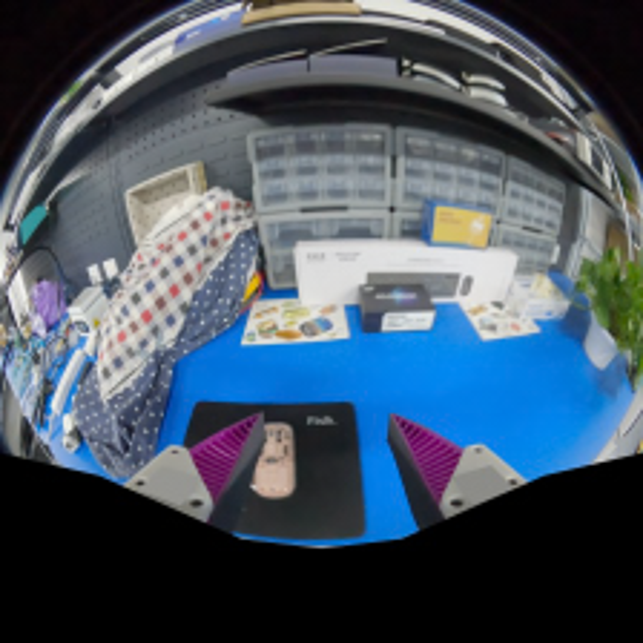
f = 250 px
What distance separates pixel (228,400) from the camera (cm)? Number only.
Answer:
38.0
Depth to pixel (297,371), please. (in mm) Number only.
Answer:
424
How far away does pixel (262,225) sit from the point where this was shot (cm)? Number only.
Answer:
51.1
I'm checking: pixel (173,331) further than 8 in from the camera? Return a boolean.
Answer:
true
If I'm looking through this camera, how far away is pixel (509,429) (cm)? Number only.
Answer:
28.4
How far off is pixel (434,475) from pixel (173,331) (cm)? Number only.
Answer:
47.6
